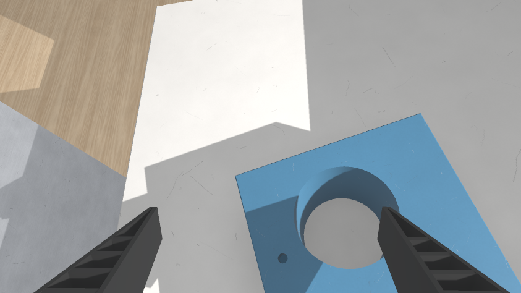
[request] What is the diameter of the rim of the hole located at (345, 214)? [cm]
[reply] 5
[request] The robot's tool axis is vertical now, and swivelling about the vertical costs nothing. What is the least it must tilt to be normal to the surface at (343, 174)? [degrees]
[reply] 90
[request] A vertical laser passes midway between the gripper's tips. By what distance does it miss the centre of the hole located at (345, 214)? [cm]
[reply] 3
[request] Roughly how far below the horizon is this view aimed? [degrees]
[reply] 63
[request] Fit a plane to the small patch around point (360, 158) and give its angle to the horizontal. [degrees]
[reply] 0
